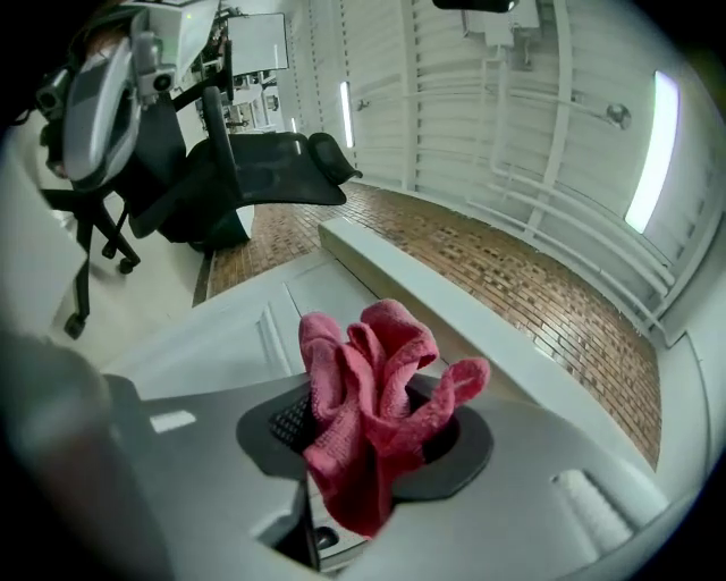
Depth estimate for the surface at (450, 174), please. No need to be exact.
Estimated at 1.8 metres.

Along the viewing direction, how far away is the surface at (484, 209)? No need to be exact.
I'd estimate 1.6 metres.

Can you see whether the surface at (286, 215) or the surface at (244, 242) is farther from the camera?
It would be the surface at (286, 215).

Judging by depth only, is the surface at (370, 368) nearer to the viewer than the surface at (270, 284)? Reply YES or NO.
YES

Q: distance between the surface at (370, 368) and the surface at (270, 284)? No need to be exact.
It comes to 0.2 metres.

